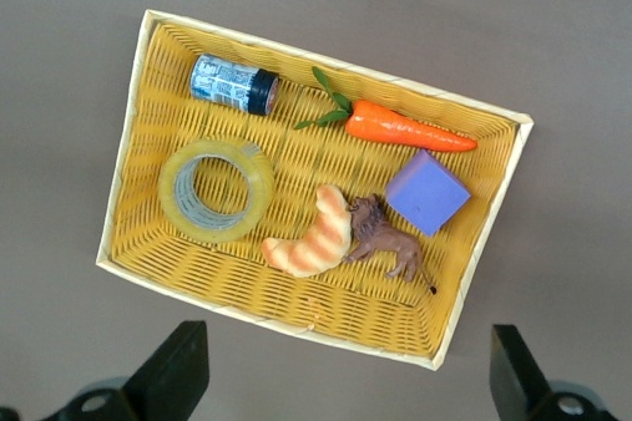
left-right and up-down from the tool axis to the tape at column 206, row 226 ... Left 179mm, then down 52mm.
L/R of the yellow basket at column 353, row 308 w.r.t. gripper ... Left.
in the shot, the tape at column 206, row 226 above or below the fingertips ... Above.
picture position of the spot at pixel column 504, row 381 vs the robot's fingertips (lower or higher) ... Lower.
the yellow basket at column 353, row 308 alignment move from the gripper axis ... Left 23mm, then down 157mm.
